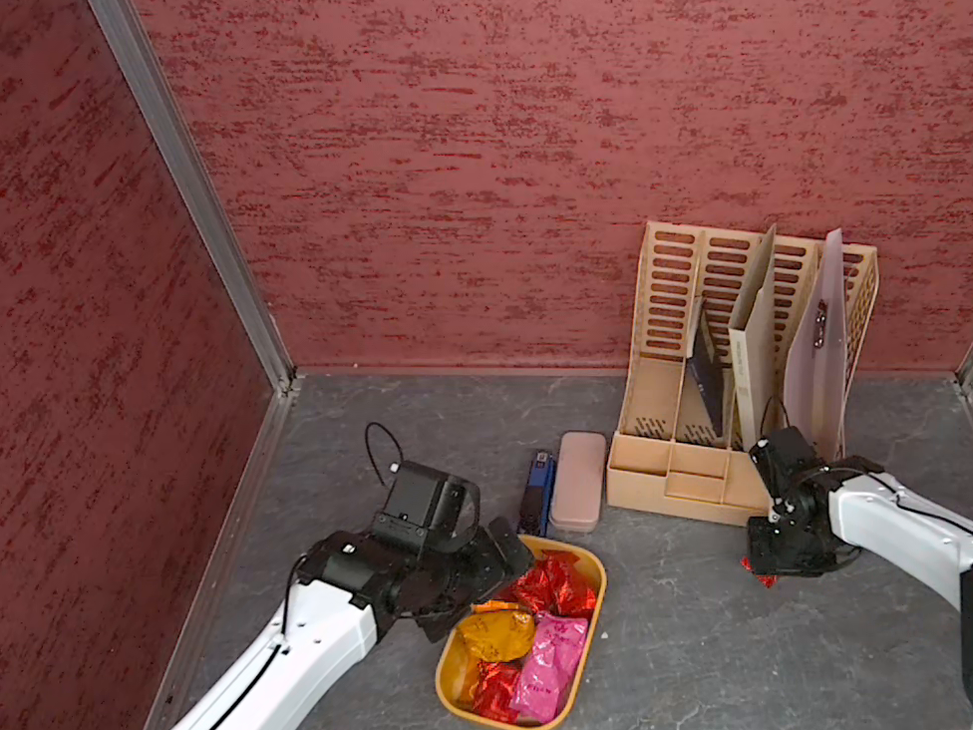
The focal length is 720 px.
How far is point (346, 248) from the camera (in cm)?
108.8
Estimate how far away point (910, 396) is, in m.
1.209
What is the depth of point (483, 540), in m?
0.725
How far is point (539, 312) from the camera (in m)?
1.181
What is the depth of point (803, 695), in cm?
89.2
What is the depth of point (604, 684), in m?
0.899
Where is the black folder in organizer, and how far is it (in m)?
(709, 369), 1.040 m
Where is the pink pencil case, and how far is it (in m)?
(580, 471), 1.080 m
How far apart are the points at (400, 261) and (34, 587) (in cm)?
62.4
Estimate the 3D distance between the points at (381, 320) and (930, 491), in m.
0.910
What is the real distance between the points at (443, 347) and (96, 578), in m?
0.611
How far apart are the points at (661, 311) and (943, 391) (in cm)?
50.2
